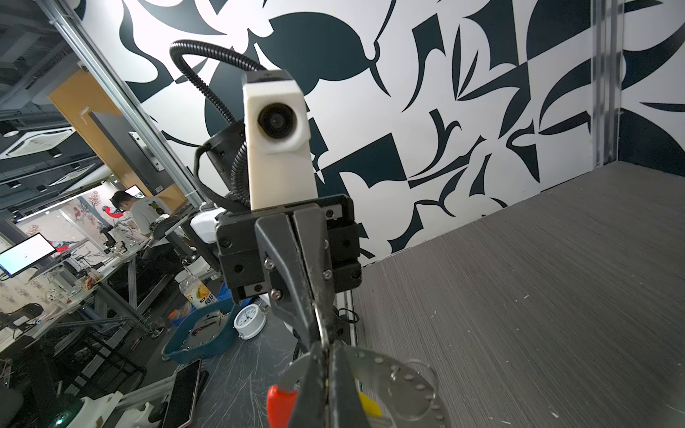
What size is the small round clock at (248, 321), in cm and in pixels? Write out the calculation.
Real size ≈ 8.9 cm
Edge pixels: (240, 311), (258, 333)
Size in the image = √((258 − 240)² + (333 − 311)²) = 28 px
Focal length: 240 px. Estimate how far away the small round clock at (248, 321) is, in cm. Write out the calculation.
Depth = focal length × real size / size in the image = 240 × 8.9 / 28 = 76.3 cm
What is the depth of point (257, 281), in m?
0.179
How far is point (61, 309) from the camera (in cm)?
225.2
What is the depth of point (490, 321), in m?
0.432
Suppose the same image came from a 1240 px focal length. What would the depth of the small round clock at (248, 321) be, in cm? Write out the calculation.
Depth = focal length × real size / size in the image = 1240 × 8.9 / 28 = 394.1 cm
